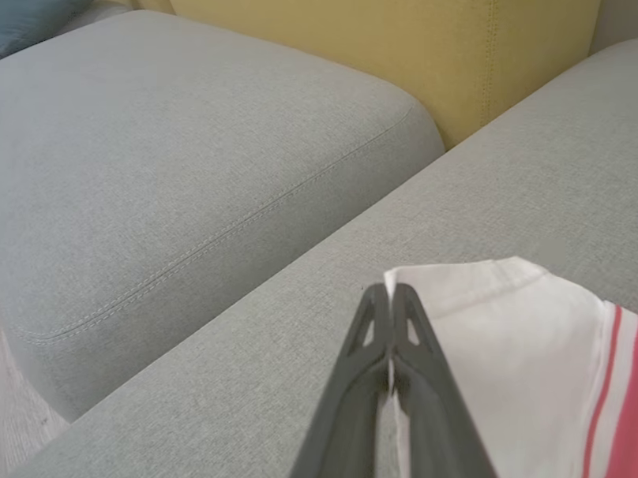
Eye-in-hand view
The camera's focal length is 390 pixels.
How far is it from the surface at x=259, y=410 over to the surface at x=414, y=130 (mm)? A rough figure will do.
I get 411 millimeters.
Range to the surface at x=414, y=130 (mm)? A rough figure will do.
Looks like 510 millimeters.
I want to know how far the surface at x=36, y=468 is from the camera. Report lengths in mm. A rough figure will do.
Approximately 255 millimeters.
Would you say the blue pillow at x=9, y=9 or the yellow backrest at x=389, y=39 is farther from the camera?
The blue pillow lies farther out.
how far apart the blue pillow at x=9, y=9 and the yellow backrest at x=389, y=39
Report lengths in mm. A rough figure will do.
Around 1139 millimeters, point to point.
the surface at x=553, y=368 or the surface at x=532, y=204 nearer to camera
The surface at x=553, y=368, I think.
Tell me how far into the scene the surface at x=290, y=249 sits, measured from the camera. Report lengths in mm. A rough figure will do.
Close to 437 millimeters.
